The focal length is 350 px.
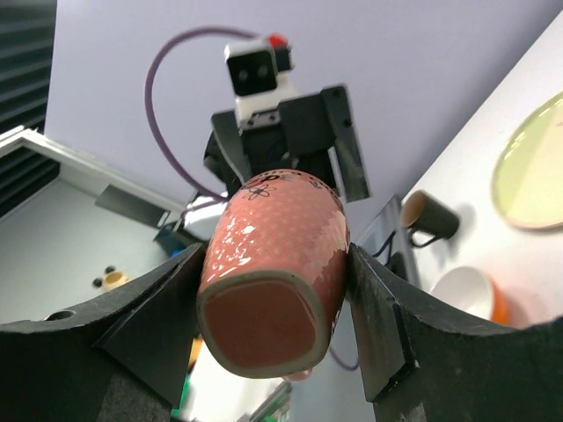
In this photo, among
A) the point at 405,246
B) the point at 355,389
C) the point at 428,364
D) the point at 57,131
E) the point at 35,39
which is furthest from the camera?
the point at 35,39

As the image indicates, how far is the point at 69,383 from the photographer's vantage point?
0.060m

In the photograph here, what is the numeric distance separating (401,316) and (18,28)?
3039 mm

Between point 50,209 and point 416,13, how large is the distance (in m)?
3.295

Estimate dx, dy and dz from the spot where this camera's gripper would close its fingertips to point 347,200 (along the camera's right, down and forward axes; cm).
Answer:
(5.2, -2.6, 13.0)

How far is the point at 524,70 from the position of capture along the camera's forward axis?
1.940 feet

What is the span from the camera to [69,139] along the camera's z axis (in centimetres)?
88.6

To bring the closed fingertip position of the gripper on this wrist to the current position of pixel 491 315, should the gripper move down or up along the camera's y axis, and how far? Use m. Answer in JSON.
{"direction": "down", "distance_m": 0.096}

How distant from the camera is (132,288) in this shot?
94 mm

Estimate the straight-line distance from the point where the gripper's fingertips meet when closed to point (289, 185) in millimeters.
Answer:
30

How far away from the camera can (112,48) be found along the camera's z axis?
738 mm

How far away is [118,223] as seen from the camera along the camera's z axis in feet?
10.300

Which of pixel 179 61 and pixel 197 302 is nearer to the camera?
pixel 197 302

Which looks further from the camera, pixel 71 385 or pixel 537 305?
pixel 537 305

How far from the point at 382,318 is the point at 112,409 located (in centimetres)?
6.6

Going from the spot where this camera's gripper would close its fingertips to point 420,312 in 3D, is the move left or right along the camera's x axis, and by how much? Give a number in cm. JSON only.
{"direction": "right", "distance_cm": 3.4}

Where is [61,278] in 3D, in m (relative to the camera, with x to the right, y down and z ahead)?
(-1.764, 0.535, 2.661)

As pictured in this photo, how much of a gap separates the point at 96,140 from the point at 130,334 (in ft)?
3.088

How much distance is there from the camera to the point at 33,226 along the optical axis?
9.280 ft

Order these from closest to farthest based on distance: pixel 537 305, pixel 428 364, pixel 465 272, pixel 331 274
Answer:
pixel 428 364
pixel 331 274
pixel 537 305
pixel 465 272

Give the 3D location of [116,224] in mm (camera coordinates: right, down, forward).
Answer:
(-1558, 139, 3125)

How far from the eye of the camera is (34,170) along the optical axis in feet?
9.583

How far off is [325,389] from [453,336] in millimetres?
795

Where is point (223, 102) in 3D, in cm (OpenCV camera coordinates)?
(-14.5, -23.7, 76.6)

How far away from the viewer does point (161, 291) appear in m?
0.096

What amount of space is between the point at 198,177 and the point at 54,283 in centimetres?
241.8

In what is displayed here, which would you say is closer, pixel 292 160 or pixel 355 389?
pixel 292 160
